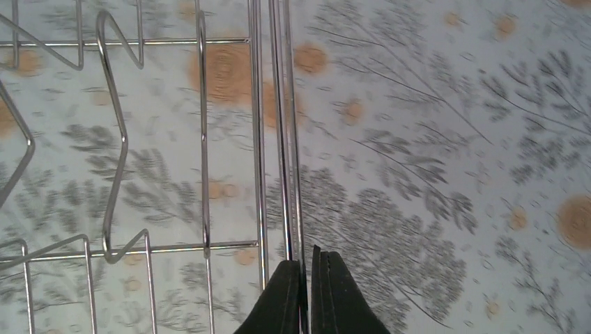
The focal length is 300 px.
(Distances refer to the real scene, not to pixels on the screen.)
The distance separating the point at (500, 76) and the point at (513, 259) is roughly 134 mm.
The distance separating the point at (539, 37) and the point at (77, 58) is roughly 317 mm.
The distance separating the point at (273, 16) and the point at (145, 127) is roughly 109 mm.
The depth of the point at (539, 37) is 219 mm.
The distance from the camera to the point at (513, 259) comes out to 216 mm.
